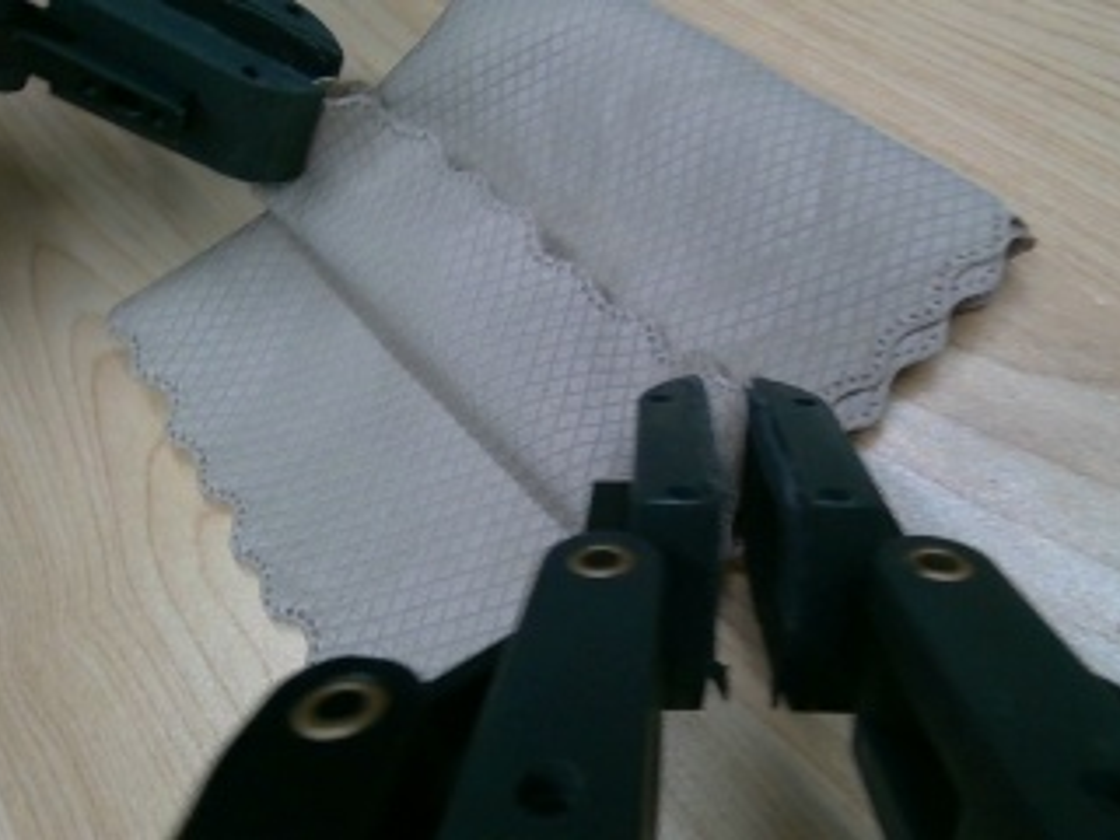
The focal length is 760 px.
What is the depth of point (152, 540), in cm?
13.4
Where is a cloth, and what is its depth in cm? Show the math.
Location: (586, 218)
Edges: (205, 476), (836, 113)
Apparent size = √((836 − 205)² + (476 − 113)²) = 728 px
Real size ≈ 12.4 cm
Depth = focal length × real size ÷ apparent size = 760 × 12.4 ÷ 728 = 12.9 cm
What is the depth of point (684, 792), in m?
0.100
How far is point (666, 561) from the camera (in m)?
0.075
